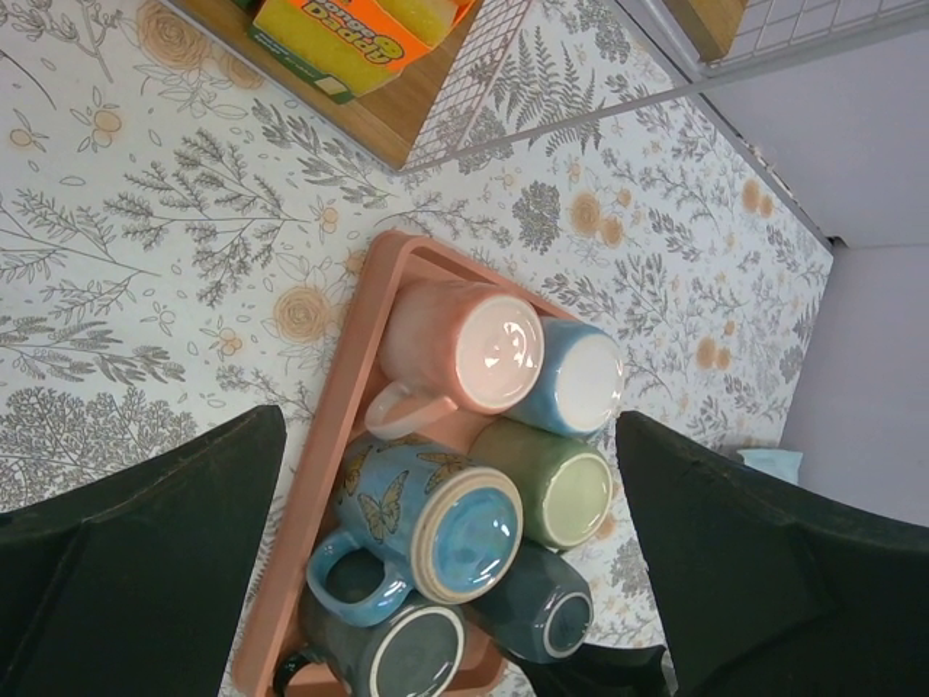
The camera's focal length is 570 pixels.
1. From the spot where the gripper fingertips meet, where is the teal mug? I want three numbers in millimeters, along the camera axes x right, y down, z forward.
(64, 159, 232)
